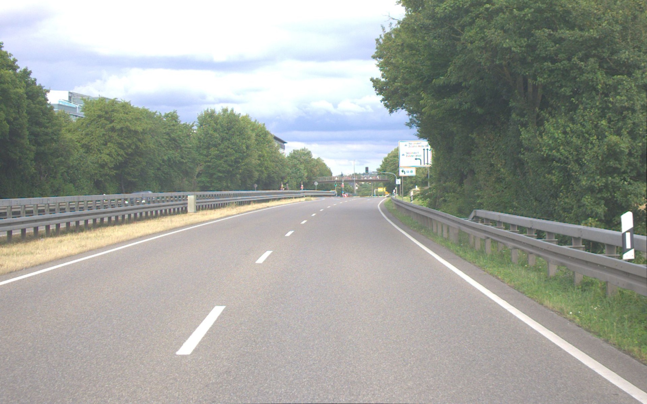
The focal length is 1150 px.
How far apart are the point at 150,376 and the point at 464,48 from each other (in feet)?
83.3

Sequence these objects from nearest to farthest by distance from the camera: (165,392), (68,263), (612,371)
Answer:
(165,392)
(612,371)
(68,263)

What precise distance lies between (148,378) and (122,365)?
713 mm

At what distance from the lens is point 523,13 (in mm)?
26276

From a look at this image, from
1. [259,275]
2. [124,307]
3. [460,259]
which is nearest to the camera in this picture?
[124,307]

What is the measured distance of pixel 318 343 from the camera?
10926 millimetres

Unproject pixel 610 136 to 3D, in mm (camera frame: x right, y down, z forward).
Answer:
(6247, -1325, 24939)

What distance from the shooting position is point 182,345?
35.5ft

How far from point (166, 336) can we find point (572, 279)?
24.7 feet

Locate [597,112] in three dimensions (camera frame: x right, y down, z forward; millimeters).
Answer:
(6090, -1858, 25411)

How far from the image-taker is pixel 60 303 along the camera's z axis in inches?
569

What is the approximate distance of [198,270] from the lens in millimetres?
19769

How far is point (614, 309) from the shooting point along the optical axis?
1368 cm

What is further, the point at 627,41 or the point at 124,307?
the point at 627,41

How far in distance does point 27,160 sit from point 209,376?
220ft

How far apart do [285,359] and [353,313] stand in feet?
11.5

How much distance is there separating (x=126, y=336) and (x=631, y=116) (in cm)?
1579

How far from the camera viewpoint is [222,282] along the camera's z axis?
17.5 metres

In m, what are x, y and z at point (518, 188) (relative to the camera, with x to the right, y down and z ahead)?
(6.13, -0.28, 35.95)

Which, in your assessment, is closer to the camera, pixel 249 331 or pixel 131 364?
pixel 131 364

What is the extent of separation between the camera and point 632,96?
24.1m

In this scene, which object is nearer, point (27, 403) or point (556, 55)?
point (27, 403)

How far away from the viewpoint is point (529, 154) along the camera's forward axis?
108 ft
